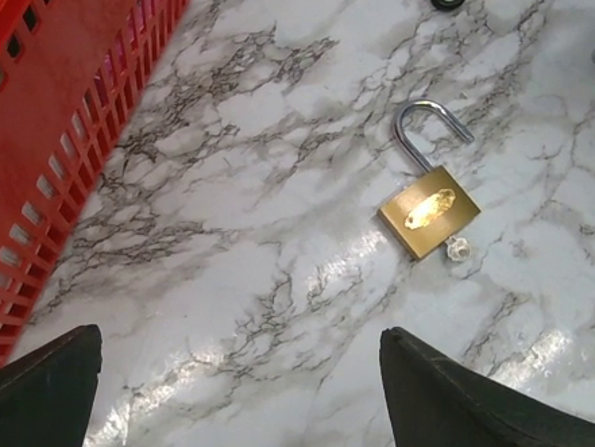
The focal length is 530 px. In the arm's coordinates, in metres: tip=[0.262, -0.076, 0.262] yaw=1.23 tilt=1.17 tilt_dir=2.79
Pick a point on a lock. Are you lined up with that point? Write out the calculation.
Lock: pixel (433, 208)
Spot straight below the gripper: (245, 398)
Error right in the picture ≈ 0.147 m
Error up in the picture ≈ 0.142 m
Picture right, in the arm's axes = (cos(yaw), sin(yaw)) = (cos(1.23), sin(1.23)) = (0.334, 0.942)
Picture up, in the arm's axes = (-sin(yaw), cos(yaw)) = (-0.942, 0.334)
Move = error right · picture right + error up · picture up = 0.147 · (0.334, 0.942) + 0.142 · (-0.942, 0.334) = (-0.085, 0.186) m
Target = tip + move = (0.262, -0.076) + (-0.085, 0.186) = (0.177, 0.110) m
Length of the move = √((-0.085)² + 0.186²) = 0.205 m
Lined up (within 0.02 m)? 0.205 ≥ 0.02, so no
